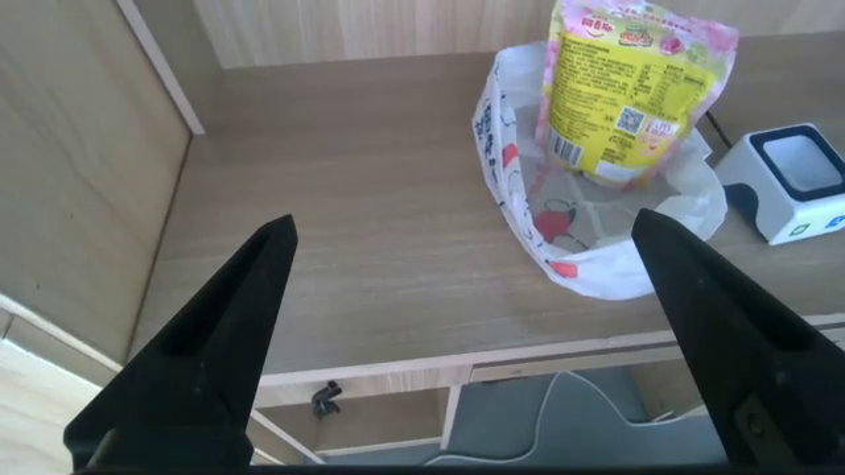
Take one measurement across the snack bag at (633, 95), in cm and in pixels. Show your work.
Physical size ≈ 15.9 cm
Opposite edges: (545, 69), (701, 115)
Size in pixels = √((701 − 545)² + (115 − 69)²) = 163 px
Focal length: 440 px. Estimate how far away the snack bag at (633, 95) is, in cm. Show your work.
Distance = focal length × physical size ÷ size in pixels = 440 × 15.9 ÷ 163 = 42.9 cm
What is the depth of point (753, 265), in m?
0.46
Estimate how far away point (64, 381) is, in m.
0.36
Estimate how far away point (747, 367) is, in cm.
8.3
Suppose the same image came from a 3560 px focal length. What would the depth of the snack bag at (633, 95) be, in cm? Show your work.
Distance = focal length × physical size ÷ size in pixels = 3560 × 15.9 ÷ 163 = 347.3 cm
